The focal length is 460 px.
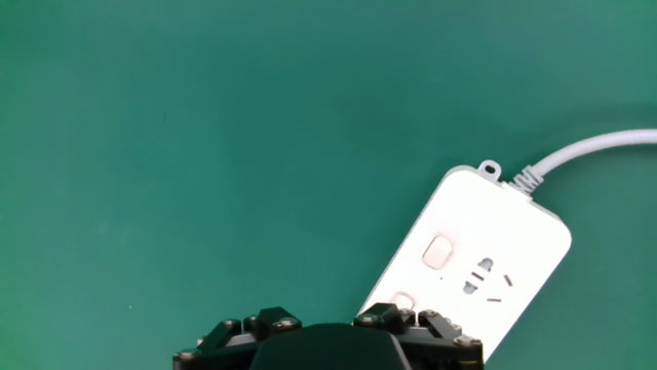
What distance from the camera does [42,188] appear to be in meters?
0.363

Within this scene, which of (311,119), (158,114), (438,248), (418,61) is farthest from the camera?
(158,114)

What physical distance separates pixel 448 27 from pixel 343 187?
11.6 cm

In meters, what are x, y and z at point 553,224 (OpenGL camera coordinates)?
(0.117, -0.017, -0.246)

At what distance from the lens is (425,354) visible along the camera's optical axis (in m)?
0.134

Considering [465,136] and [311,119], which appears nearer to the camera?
[465,136]

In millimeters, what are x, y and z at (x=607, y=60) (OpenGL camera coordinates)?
(153, 73, -259)

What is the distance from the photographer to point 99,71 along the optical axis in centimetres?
33.5

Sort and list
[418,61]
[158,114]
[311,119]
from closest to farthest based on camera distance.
1. [418,61]
2. [311,119]
3. [158,114]

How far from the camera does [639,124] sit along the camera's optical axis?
26.0 centimetres

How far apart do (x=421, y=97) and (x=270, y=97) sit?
0.324 ft

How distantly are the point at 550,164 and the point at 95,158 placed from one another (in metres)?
0.311

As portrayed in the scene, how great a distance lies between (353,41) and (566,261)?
187 mm

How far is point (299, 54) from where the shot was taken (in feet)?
0.982

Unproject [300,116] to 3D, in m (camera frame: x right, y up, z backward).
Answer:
(-0.021, 0.049, -0.306)

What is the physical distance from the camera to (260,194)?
321mm

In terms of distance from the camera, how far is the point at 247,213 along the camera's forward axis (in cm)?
32.6

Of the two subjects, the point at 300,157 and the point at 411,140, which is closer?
the point at 411,140

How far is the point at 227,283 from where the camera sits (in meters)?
0.339

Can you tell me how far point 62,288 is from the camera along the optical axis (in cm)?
37.4

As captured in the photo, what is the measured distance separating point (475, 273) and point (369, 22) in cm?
16.2

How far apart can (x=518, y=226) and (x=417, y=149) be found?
76 millimetres
